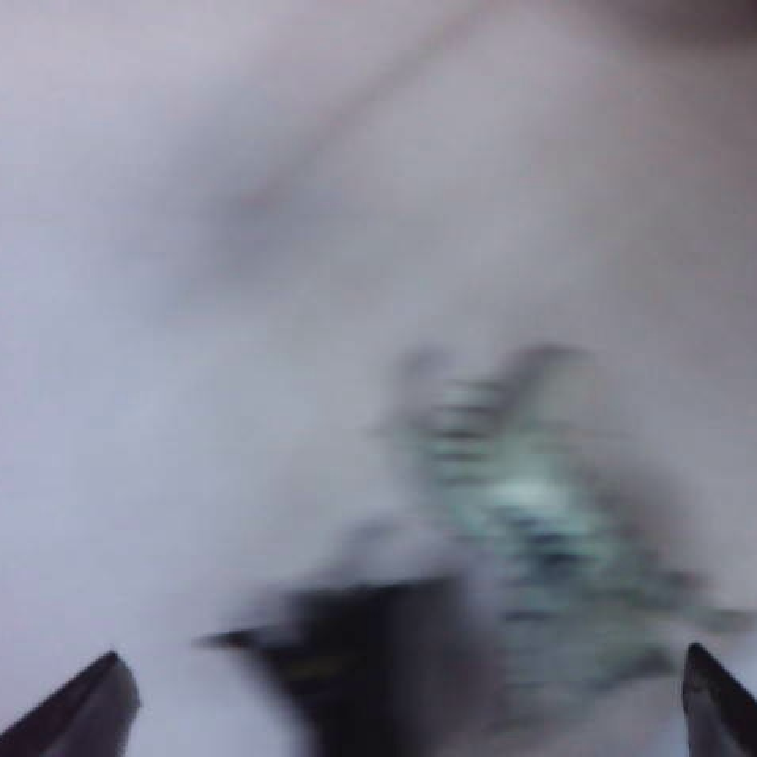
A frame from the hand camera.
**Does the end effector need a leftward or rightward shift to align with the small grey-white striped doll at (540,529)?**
right

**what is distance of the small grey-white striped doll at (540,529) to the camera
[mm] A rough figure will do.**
approx. 124 mm

